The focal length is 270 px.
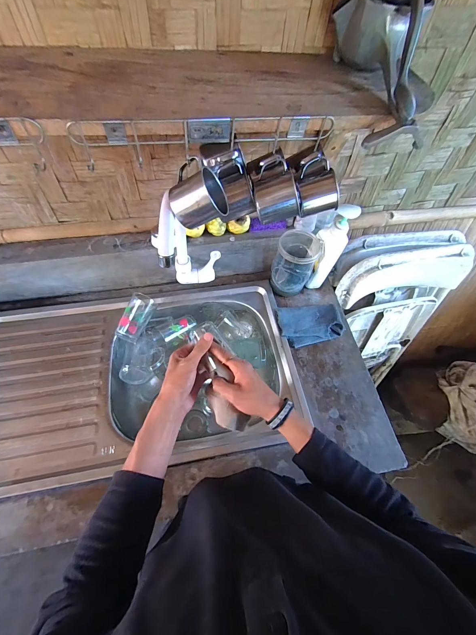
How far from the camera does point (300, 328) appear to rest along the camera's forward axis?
26.59 inches

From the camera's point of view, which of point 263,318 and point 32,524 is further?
point 263,318

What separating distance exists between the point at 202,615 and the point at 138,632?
0.147ft

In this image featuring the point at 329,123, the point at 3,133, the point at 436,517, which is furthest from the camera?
the point at 436,517

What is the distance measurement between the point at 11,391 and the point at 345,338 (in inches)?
30.20

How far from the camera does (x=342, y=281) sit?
2.396 ft

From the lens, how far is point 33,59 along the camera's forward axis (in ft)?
1.244

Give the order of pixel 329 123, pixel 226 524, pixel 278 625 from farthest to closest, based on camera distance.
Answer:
1. pixel 329 123
2. pixel 226 524
3. pixel 278 625

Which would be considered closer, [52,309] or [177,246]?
[177,246]

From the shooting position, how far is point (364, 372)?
638mm

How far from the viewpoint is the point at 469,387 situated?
124.4 cm

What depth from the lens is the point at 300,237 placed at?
2.270 feet

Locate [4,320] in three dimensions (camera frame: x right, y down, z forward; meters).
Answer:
(-0.574, 0.005, 0.656)

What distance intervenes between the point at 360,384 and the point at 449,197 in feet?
2.008

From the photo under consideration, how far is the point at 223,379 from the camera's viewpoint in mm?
442

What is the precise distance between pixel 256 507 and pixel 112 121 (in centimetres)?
49.4

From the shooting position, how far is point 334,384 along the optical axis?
622mm

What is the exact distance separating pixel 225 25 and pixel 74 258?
0.520 m

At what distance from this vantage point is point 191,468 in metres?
0.521

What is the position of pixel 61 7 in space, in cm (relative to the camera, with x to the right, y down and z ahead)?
(-25.5, -44.7, 37.9)

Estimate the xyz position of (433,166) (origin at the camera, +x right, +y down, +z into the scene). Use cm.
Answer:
(50.5, -39.1, 70.9)

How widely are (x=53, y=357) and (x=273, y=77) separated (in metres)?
0.694
